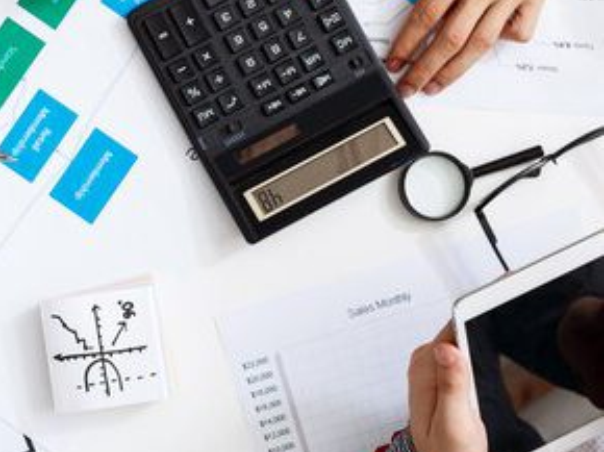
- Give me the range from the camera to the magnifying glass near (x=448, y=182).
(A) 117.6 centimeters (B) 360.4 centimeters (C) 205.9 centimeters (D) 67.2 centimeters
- (A) 117.6 centimeters
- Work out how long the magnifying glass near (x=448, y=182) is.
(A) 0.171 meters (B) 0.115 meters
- (B) 0.115 meters
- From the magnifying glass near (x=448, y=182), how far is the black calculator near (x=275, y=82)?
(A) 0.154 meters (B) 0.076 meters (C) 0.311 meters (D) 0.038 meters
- (A) 0.154 meters
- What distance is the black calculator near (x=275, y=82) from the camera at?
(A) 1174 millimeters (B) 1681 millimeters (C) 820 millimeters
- (A) 1174 millimeters
